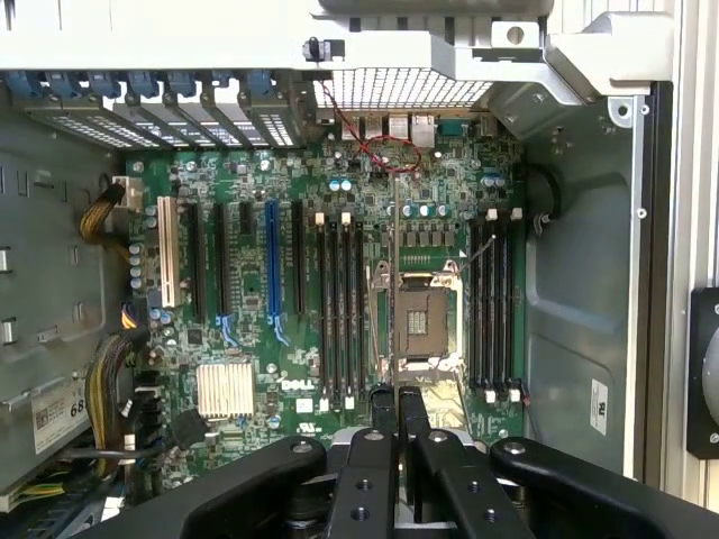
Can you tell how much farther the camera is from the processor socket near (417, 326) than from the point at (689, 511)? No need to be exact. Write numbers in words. Twenty-nine centimetres
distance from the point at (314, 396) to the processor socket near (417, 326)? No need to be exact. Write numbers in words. Ten centimetres
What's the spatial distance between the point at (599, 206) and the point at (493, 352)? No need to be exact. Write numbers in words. Sixteen centimetres
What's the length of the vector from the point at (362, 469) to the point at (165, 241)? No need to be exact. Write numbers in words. Thirty centimetres
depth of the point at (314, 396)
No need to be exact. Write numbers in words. Thirty-seven centimetres
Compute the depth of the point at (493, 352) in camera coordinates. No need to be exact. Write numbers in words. Thirty-seven centimetres
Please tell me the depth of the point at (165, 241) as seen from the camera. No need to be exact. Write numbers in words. Thirty-four centimetres
